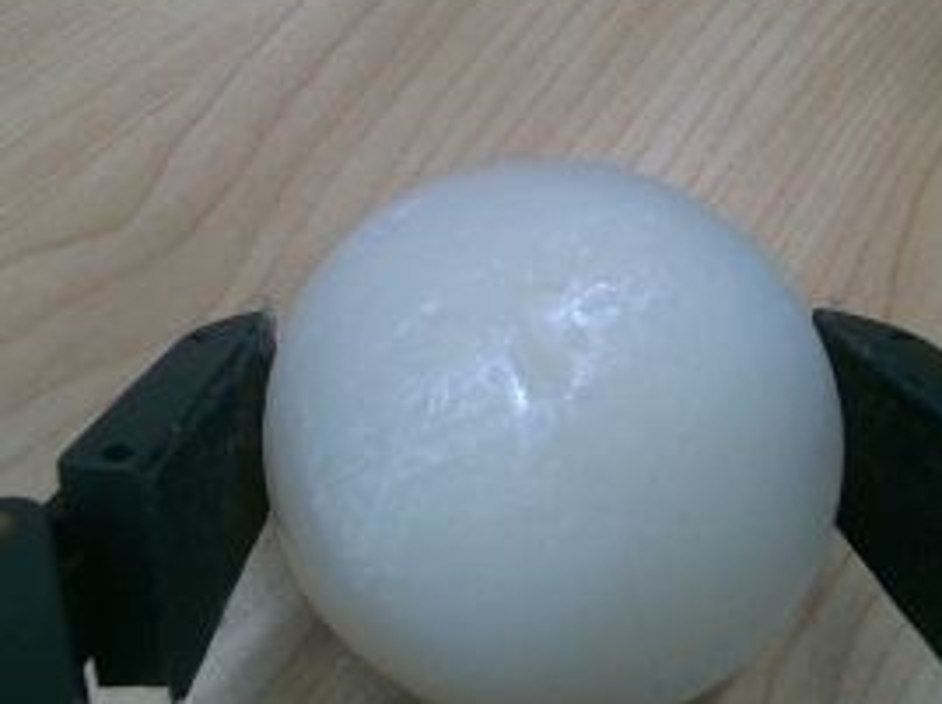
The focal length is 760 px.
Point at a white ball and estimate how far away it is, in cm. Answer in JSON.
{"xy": [558, 432], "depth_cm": 6.7}
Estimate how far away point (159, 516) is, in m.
0.065
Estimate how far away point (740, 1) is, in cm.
14.9
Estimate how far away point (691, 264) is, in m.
0.076
